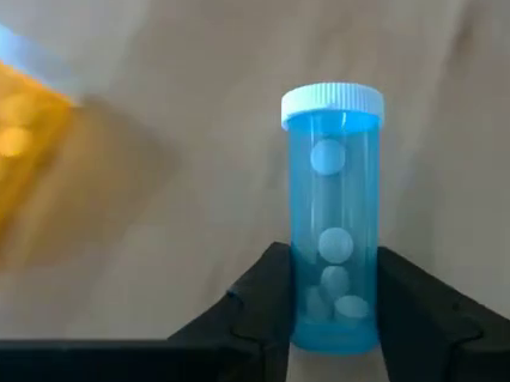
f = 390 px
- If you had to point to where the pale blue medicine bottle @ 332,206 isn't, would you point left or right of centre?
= left
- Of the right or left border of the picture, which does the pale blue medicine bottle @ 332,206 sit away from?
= left
